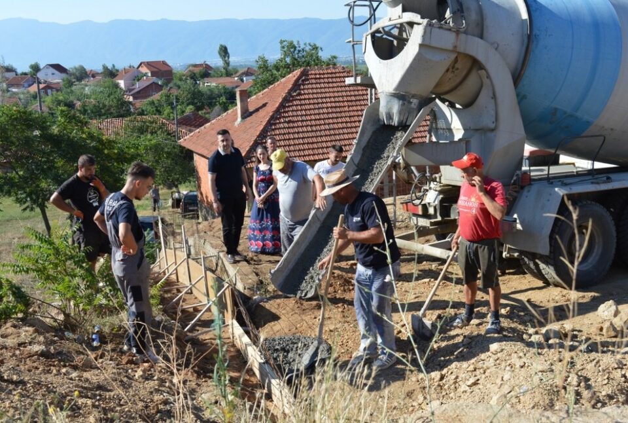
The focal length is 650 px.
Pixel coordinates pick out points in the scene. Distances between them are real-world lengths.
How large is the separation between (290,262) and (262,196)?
1390 mm

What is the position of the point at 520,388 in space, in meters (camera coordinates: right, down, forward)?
(1.38, 1.18, 4.36)

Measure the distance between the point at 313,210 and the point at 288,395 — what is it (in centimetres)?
316

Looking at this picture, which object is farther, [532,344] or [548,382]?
[532,344]

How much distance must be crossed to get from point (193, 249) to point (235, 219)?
75.9 inches

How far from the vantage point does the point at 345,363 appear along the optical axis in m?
5.39

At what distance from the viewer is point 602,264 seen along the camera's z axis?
731 centimetres

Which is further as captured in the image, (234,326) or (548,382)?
(234,326)

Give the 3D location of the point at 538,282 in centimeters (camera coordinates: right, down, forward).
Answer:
(261, 82, 756)

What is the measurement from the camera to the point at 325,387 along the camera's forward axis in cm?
325

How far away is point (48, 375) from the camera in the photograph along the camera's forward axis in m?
4.53

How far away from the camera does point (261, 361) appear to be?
5.12m

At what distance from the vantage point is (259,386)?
516 centimetres

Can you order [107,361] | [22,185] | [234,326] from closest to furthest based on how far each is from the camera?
[107,361] → [234,326] → [22,185]

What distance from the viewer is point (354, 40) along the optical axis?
7172 millimetres

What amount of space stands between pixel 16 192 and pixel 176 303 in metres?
15.4

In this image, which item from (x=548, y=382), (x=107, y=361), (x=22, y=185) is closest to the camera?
(x=548, y=382)

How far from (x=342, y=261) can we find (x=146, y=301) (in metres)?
3.61

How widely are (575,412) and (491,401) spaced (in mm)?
592

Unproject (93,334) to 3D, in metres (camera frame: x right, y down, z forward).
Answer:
(-1.83, 1.03, 5.42)

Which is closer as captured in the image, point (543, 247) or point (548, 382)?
point (548, 382)

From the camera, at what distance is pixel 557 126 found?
7.35 m

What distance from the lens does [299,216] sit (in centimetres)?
728
